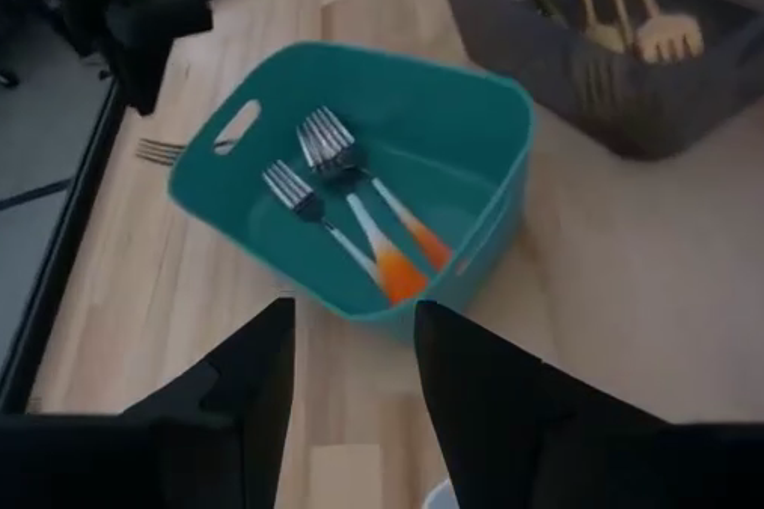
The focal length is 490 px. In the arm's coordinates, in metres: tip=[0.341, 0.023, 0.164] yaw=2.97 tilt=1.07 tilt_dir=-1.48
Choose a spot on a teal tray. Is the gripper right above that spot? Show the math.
Teal tray: pixel (439, 119)
Spot straight below the gripper: (493, 481)
Gap right in the image ≈ 0.018 m (measured in the arm's xy plane; from this camera angle, the point appears left of the landing spot)
Gap up in the image ≈ 0.188 m
Image right, in the arm's axes = (cos(yaw), sin(yaw)) = (cos(2.97), sin(2.97)) = (-0.985, 0.171)
Image up, in the arm's axes = (-sin(yaw), cos(yaw)) = (-0.171, -0.985)
Move = gap right × image right + gap up × image up = 0.018 × (-0.985, 0.171) + 0.188 × (-0.171, -0.985) = (-0.050, -0.182) m
Target = tip + move = (0.341, 0.023) + (-0.050, -0.182) = (0.291, -0.159) m
Length of the move = √((-0.050)² + (-0.182)²) = 0.189 m
Lined up (within 0.02 m)? 0.189 ≥ 0.02, so no
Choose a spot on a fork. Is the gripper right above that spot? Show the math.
Fork: pixel (332, 155)
Spot straight below the gripper: (493, 481)
Gap right in the image ≈ -0.061 m
Gap up in the image ≈ 0.210 m
Image right, in the arm's axes = (cos(yaw), sin(yaw)) = (cos(2.97), sin(2.97)) = (-0.985, 0.171)
Image up, in the arm's axes = (-sin(yaw), cos(yaw)) = (-0.171, -0.985)
Move = gap right × image right + gap up × image up = -0.061 × (-0.985, 0.171) + 0.210 × (-0.171, -0.985) = (0.024, -0.217) m
Target = tip + move = (0.341, 0.023) + (0.024, -0.217) = (0.365, -0.194) m
Length of the move = √(0.024² + (-0.217)²) = 0.218 m
Lined up (within 0.02 m)? 0.218 ≥ 0.02, so no
